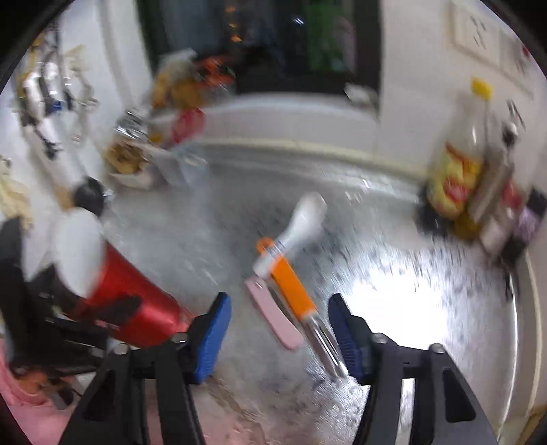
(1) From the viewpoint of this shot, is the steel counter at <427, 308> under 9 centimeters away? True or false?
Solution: False.
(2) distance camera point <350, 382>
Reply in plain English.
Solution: About 17.5 centimeters.
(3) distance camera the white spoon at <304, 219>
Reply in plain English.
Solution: That's 29.5 centimeters.
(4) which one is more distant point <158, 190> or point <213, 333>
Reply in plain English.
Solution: Point <158, 190>, it's more distant.
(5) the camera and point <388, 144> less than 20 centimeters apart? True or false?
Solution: False.
